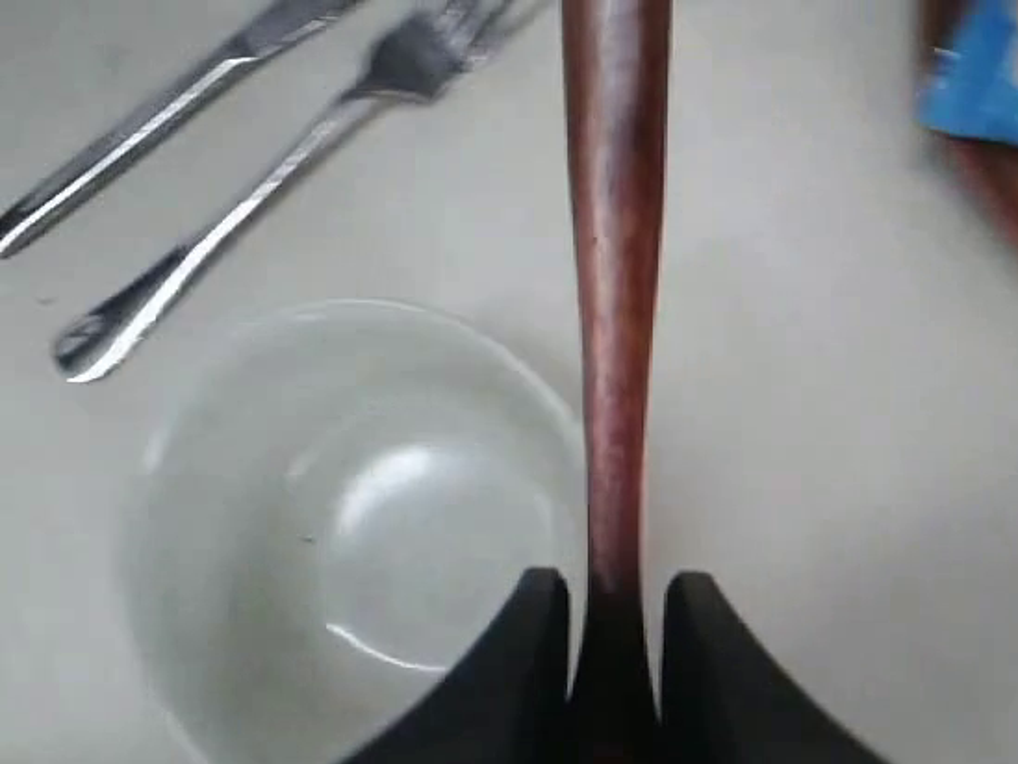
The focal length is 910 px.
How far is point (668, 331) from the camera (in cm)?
25.8
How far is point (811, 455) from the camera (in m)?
0.250
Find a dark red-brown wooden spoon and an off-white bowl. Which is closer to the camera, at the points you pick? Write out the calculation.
Dark red-brown wooden spoon: pixel (616, 279), depth ~ 10.3 cm
Off-white bowl: pixel (343, 538), depth ~ 27.2 cm
Compare the depths: 10.3 < 27.2
Answer: dark red-brown wooden spoon
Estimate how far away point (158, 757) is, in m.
0.282
